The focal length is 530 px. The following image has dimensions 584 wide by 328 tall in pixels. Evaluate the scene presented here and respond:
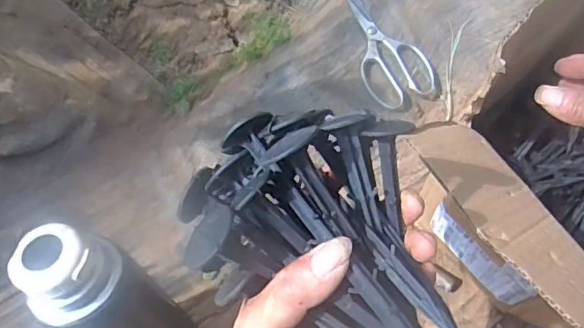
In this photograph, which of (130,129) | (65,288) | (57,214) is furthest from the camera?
(130,129)

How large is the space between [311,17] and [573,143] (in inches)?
17.13

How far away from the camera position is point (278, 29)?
2.653 ft

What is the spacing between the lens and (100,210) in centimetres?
64.9

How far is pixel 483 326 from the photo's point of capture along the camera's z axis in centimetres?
60.1

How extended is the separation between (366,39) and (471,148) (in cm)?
39.7

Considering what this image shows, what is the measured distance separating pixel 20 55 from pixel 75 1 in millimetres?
199

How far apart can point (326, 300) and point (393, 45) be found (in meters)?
0.580

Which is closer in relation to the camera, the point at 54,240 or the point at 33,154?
the point at 54,240

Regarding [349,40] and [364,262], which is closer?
[364,262]

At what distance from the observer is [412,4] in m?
0.774

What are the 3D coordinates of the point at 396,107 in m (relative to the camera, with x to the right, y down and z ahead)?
(0.150, -0.081, 0.737)

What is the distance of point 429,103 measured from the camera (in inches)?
29.64

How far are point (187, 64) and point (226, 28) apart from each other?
0.310ft

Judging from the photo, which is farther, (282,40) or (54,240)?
(282,40)

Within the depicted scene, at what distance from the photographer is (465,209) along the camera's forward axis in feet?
1.148

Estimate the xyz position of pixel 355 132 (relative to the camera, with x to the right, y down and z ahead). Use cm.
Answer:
(3.4, -1.7, 27.3)

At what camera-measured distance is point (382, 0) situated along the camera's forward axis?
783mm

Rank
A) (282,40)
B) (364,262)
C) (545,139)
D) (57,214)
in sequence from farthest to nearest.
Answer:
(282,40) → (57,214) → (545,139) → (364,262)

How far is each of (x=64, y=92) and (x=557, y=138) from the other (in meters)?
0.575

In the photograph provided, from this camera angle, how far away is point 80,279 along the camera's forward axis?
0.398 m

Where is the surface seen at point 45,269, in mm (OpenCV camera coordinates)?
(-168, 73, 388)

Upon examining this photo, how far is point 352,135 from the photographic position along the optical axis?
0.272 meters
